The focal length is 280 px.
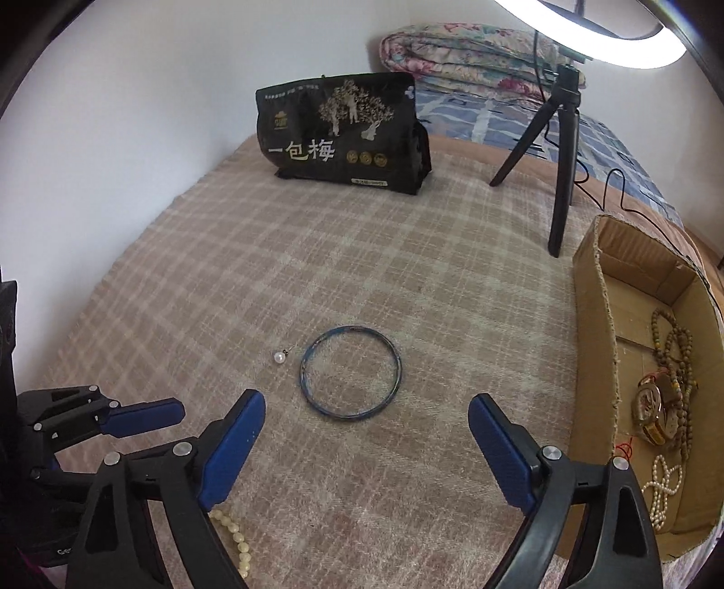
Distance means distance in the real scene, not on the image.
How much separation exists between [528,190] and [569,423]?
0.300 metres

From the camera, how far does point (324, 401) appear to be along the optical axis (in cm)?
17.8

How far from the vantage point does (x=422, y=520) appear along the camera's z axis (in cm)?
12.7

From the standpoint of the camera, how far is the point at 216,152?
44.8cm

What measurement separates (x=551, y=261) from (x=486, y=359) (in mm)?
139

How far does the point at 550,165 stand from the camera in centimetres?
34.1

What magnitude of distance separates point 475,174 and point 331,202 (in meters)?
0.201

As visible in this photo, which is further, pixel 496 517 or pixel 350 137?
pixel 350 137

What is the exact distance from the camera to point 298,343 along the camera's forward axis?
0.677ft

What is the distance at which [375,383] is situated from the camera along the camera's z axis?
18.1 centimetres

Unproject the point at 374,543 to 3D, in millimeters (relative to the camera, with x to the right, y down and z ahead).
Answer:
(6, 133, 122)

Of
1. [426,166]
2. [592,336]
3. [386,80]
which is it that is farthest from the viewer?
[426,166]

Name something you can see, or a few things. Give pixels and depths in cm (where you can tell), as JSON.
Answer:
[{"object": "pearl strand", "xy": [663, 485]}, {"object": "ring-light tripod", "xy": [561, 150]}, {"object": "blue bangle", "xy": [351, 374]}, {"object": "watch", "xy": [652, 408]}, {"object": "long bead necklace", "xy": [674, 345]}, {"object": "plaid blanket", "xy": [317, 254], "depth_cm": 26.0}]

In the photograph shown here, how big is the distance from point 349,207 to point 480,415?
0.267m

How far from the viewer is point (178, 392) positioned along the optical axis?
0.630 ft

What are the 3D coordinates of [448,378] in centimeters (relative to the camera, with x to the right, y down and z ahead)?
(5.6, 4.2, 17.6)

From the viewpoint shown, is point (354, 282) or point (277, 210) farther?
point (277, 210)

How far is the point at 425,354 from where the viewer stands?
0.189 meters
